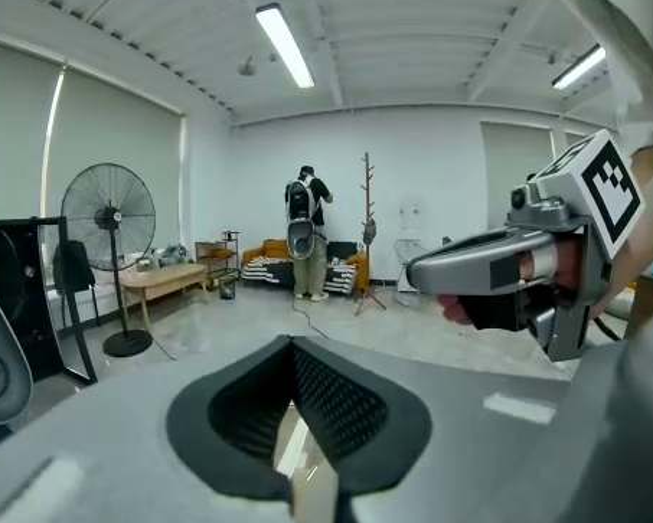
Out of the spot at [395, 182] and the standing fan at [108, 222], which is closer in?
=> the standing fan at [108, 222]
